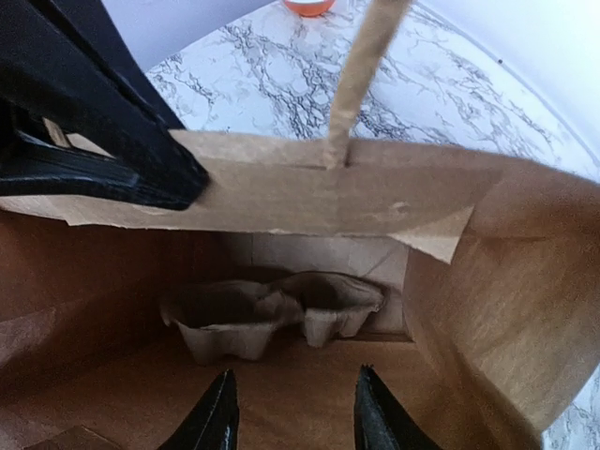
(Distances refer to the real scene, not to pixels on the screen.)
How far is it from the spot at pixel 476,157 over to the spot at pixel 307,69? 0.490 m
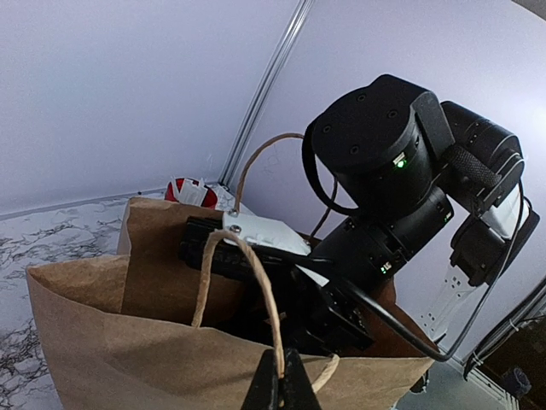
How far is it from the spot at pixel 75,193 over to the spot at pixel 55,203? 0.059 m
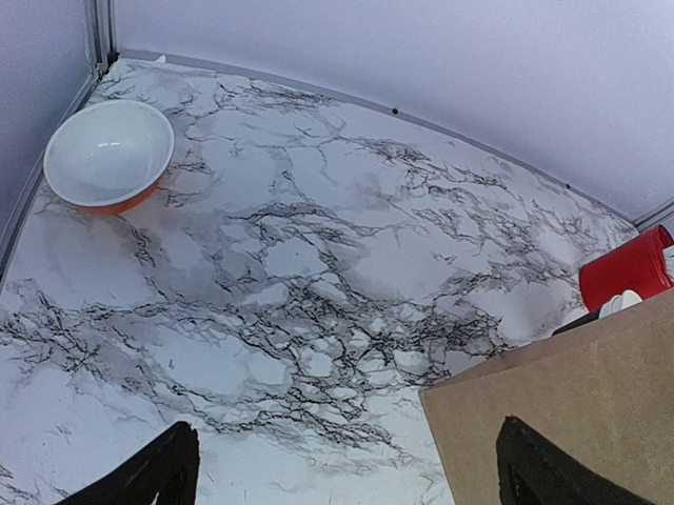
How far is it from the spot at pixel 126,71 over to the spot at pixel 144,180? 0.202 m
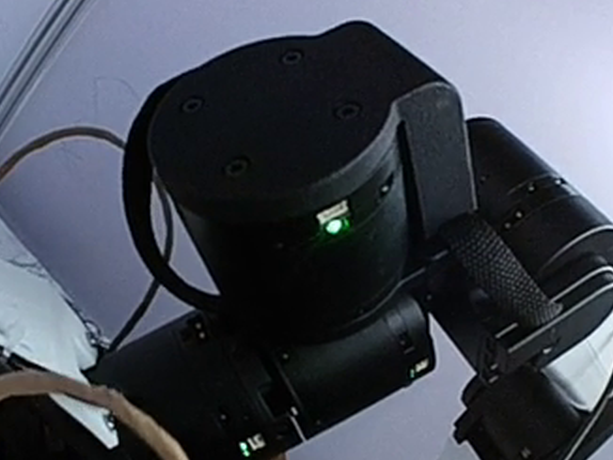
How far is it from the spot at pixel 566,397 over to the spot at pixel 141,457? 0.255 m
